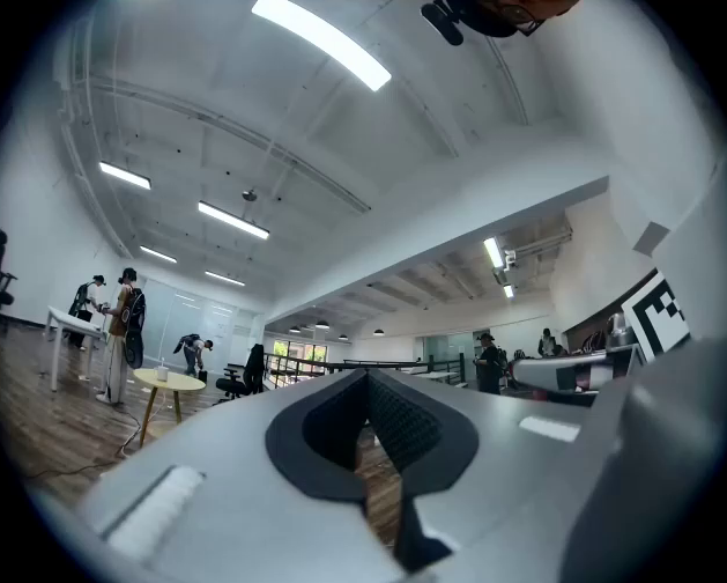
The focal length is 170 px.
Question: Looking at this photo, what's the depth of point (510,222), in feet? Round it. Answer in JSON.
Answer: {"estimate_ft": 11}

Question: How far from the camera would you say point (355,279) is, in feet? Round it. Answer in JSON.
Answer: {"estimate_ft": 24}

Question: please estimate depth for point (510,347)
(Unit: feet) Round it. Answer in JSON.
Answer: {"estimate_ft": 43}

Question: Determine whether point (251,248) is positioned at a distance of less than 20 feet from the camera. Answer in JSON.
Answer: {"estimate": false}

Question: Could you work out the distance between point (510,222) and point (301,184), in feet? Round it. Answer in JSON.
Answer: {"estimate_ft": 28}

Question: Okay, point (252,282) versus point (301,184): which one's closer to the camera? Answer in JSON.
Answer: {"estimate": "point (301,184)"}

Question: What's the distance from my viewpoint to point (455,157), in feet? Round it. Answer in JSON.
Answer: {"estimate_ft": 15}

